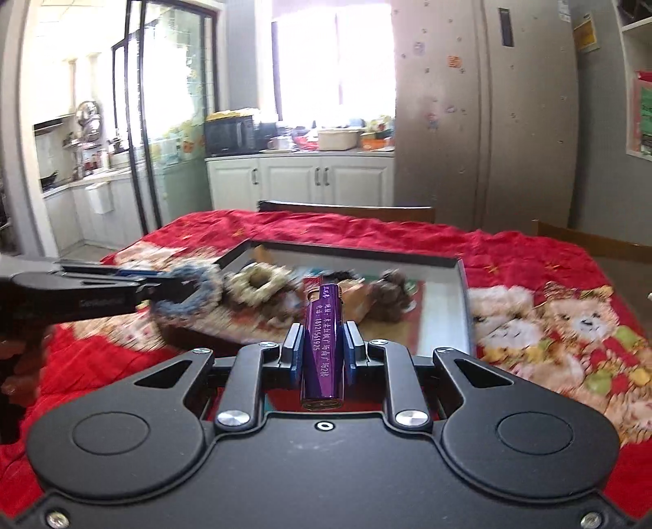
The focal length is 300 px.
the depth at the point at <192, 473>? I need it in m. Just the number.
0.039
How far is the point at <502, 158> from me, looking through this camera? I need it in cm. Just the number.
113.1
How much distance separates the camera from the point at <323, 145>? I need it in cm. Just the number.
183.3
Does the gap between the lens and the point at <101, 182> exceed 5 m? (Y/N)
N
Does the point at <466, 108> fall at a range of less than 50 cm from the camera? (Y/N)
N
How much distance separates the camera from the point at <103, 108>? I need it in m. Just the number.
2.757
